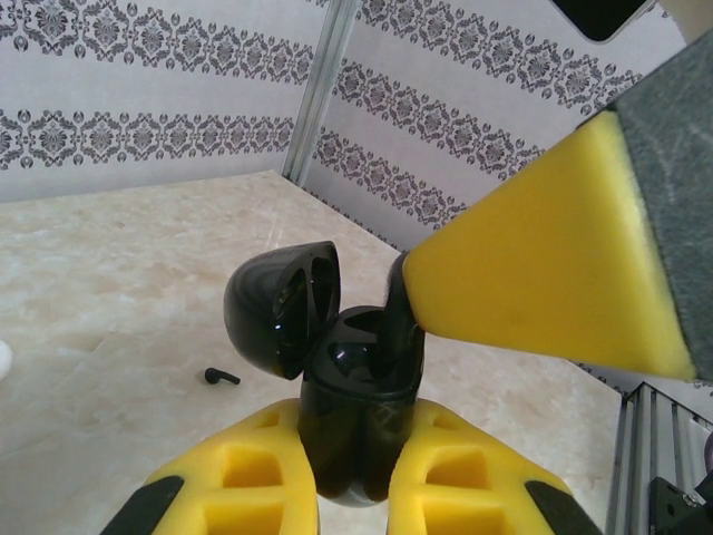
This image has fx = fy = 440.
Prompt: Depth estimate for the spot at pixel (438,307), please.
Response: In this image, the depth of the spot at pixel (438,307) is roughly 2.9 inches.

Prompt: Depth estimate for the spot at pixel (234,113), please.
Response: In this image, the depth of the spot at pixel (234,113) is roughly 28.9 inches.

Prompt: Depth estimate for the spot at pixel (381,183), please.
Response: In this image, the depth of the spot at pixel (381,183) is roughly 32.8 inches.

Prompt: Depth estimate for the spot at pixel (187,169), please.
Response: In this image, the depth of the spot at pixel (187,169) is roughly 28.2 inches.

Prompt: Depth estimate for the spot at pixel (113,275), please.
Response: In this image, the depth of the spot at pixel (113,275) is roughly 18.5 inches.

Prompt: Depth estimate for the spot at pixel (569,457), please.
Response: In this image, the depth of the spot at pixel (569,457) is roughly 18.6 inches.

